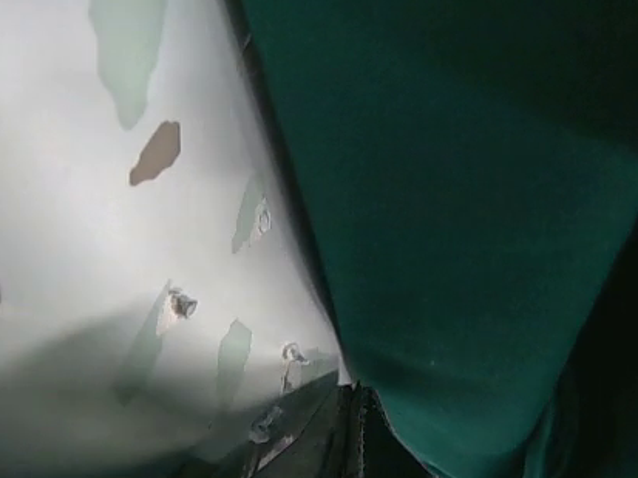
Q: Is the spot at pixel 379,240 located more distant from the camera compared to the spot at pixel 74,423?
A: Yes
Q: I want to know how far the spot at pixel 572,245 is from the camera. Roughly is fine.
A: 8cm
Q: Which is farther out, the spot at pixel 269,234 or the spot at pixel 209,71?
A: The spot at pixel 269,234
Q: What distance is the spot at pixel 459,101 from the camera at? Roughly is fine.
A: 7cm
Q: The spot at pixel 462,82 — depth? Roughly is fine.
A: 7cm
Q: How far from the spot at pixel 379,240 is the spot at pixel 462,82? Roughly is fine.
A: 3cm
